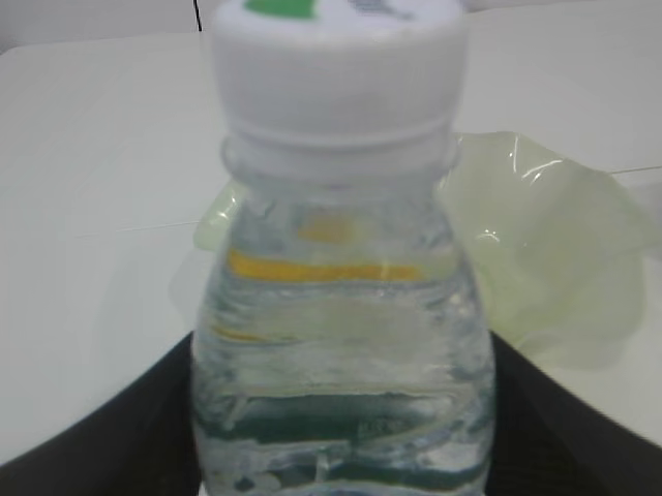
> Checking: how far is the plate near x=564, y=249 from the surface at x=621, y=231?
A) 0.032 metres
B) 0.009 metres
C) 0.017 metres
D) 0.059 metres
A
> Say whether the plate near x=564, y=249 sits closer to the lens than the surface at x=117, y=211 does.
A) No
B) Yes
B
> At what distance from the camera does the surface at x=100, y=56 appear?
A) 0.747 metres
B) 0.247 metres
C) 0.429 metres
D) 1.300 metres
A
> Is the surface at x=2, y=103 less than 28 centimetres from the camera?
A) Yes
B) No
B
